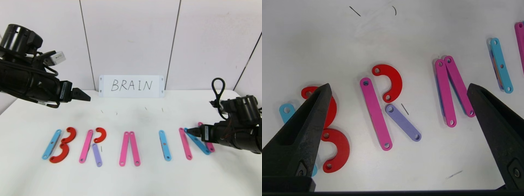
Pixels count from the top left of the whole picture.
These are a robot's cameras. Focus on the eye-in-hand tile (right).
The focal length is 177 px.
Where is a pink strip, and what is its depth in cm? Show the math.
Pixel: (375, 113)
Edge pixels: (363, 77), (388, 150)
Size in the image = sqrt((388 - 363)^2 + (150 - 77)^2) = 77 px
Actual size: about 13.2 cm
Depth = focal length * actual size / size in the image = 177 * 13.2 / 77 = 30.3 cm
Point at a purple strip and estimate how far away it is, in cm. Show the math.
Pixel: (403, 122)
Edge pixels: (386, 105), (419, 140)
Size in the image = sqrt((419 - 386)^2 + (140 - 105)^2) = 48 px
Actual size: about 9.1 cm
Depth = focal length * actual size / size in the image = 177 * 9.1 / 48 = 33.6 cm
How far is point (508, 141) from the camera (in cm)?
8.3
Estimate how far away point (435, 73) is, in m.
0.336
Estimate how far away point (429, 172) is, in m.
0.333
